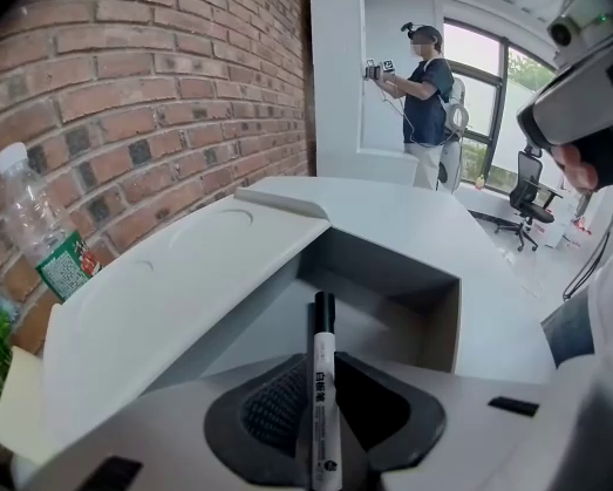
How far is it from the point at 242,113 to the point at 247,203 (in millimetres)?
479

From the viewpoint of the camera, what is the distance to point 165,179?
307 mm

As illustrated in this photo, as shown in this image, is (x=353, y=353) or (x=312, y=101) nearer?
(x=353, y=353)

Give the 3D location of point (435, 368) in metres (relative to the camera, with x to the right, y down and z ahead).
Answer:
(0.075, 0.071, 0.073)

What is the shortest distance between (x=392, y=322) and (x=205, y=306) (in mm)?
142

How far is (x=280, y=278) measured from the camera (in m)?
0.155

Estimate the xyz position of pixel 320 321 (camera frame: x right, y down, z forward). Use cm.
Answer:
(1.0, 5.8, 12.7)

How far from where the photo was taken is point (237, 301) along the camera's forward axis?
0.093 meters

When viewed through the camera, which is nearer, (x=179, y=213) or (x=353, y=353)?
(x=353, y=353)

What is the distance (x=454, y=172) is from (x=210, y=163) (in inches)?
63.13

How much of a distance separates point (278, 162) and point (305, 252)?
0.694 m

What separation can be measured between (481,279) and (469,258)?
0.144 feet

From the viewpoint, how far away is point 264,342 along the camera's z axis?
12.8cm

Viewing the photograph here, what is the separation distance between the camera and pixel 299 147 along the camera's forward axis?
36.87 inches

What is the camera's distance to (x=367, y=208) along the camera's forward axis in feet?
1.121

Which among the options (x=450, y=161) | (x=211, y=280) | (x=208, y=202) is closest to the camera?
(x=211, y=280)

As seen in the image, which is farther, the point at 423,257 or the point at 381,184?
the point at 381,184

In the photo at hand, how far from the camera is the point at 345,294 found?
16.1 cm

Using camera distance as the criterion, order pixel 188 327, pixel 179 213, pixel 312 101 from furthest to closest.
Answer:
pixel 312 101
pixel 179 213
pixel 188 327

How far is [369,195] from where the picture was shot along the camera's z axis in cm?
40.1

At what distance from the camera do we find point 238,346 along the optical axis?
125 mm

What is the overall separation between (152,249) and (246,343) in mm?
121

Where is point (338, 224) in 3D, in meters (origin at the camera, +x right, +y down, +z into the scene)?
(0.053, -0.036, 0.294)
